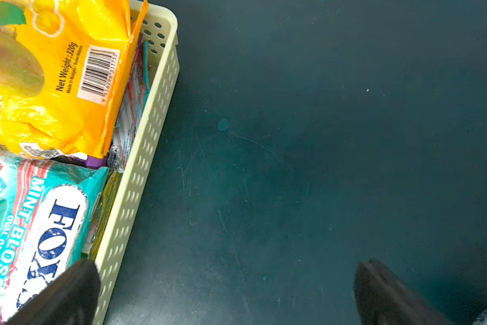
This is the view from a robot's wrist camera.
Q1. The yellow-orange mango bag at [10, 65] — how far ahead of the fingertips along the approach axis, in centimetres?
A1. 13.1 centimetres.

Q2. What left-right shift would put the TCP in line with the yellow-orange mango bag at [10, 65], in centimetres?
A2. Left by 15.8 centimetres.

